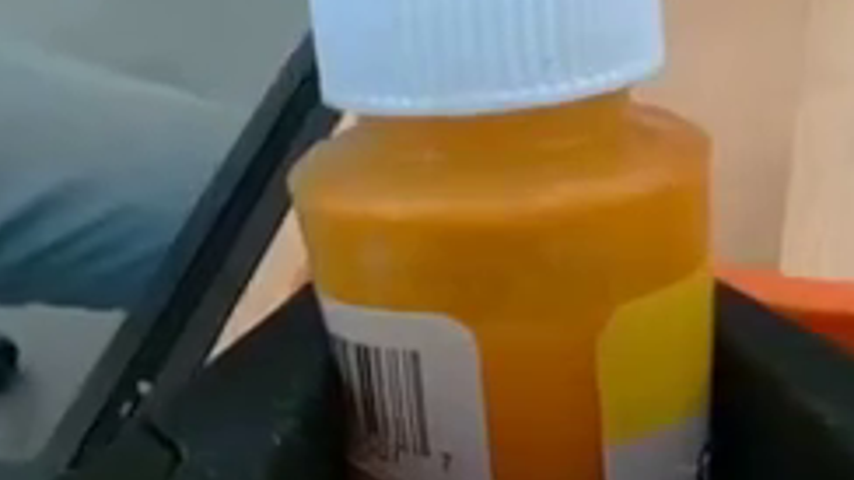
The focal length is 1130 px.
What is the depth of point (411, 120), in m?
0.084
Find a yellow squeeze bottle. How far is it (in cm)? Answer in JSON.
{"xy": [505, 211], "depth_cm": 7.7}
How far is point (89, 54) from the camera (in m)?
1.779
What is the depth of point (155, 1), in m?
1.867
